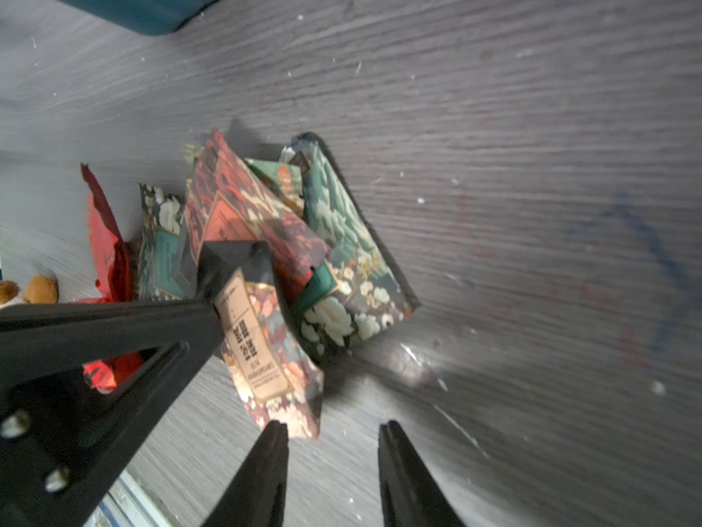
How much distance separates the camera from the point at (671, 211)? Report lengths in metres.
0.070
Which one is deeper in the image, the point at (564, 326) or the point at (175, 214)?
point at (175, 214)
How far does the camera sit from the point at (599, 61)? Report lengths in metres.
0.073
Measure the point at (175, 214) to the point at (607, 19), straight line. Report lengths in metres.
0.184
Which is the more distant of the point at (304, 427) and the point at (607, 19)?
point at (304, 427)
